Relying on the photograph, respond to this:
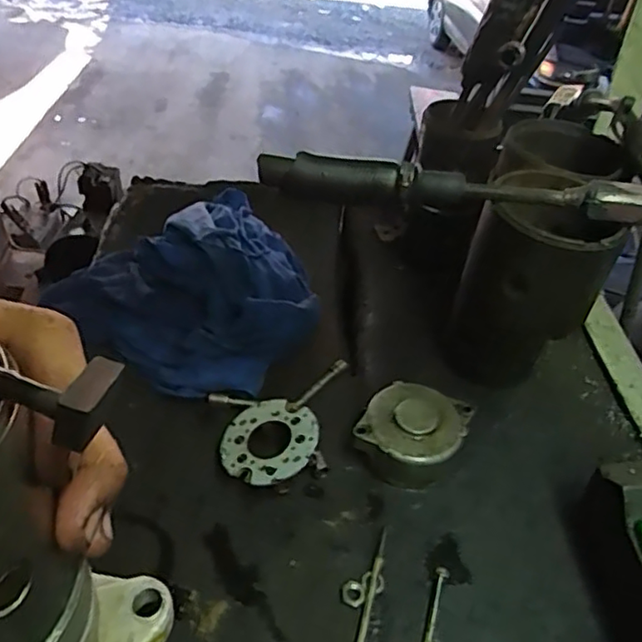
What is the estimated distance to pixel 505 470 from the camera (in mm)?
491

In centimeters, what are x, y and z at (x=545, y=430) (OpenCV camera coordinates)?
(19.6, 9.5, 52.4)

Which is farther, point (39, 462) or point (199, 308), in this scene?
point (199, 308)

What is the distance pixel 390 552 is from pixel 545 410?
0.669 feet

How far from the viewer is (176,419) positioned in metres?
0.521

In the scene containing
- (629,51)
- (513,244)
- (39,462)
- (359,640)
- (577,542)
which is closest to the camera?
(39,462)

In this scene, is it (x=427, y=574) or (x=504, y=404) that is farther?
(x=504, y=404)

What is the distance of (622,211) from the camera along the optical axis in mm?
350

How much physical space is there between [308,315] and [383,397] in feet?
0.402

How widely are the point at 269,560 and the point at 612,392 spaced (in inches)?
13.70

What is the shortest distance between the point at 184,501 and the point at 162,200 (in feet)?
1.409

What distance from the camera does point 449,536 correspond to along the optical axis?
0.450m

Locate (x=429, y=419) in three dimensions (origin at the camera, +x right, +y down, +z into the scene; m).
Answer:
(0.085, 0.077, 0.474)

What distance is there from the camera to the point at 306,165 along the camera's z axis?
365 millimetres

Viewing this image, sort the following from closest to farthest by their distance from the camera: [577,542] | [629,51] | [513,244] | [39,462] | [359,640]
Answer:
[39,462] < [513,244] < [359,640] < [577,542] < [629,51]

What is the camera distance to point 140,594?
282mm

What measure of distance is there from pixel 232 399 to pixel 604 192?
33.9 centimetres

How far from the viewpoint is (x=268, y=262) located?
60.8 centimetres

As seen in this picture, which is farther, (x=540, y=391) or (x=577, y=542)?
(x=540, y=391)

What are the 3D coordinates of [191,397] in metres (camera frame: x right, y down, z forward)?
(-0.113, 0.066, 0.536)

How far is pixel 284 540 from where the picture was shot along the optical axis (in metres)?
0.445

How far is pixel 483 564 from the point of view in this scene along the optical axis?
43.9cm

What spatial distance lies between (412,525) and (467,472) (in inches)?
2.60
